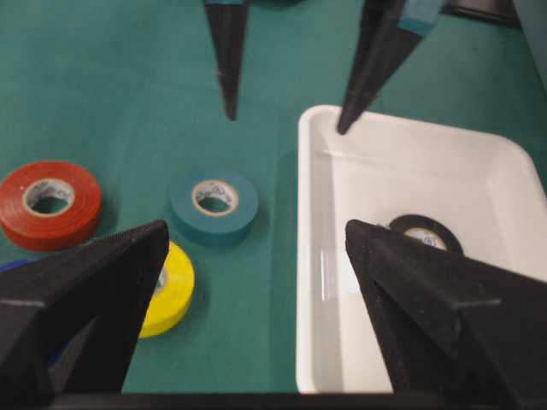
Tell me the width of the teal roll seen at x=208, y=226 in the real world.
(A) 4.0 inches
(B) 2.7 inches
(B)
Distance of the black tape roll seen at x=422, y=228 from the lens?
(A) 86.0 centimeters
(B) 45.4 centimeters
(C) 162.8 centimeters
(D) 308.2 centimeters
(B)
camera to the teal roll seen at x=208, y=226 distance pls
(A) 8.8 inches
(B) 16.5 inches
(B)
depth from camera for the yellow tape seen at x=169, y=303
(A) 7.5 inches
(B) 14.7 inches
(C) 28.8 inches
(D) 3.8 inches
(B)
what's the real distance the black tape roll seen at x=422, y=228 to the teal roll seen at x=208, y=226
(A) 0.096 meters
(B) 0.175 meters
(B)
